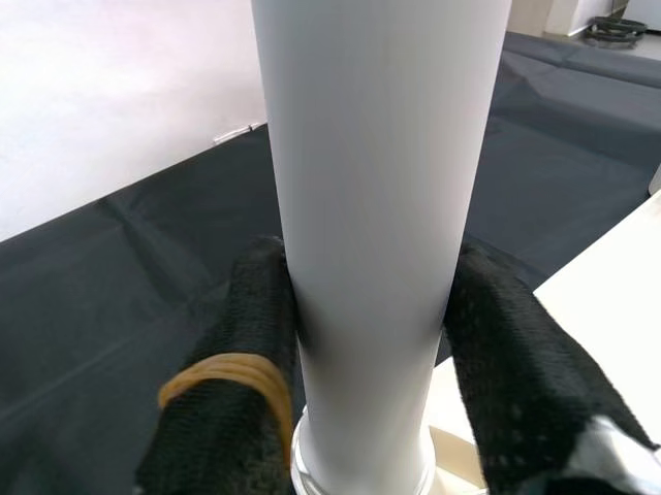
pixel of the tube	(378, 205)
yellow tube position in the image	Not in frame.
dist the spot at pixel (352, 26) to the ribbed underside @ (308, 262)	Not found.
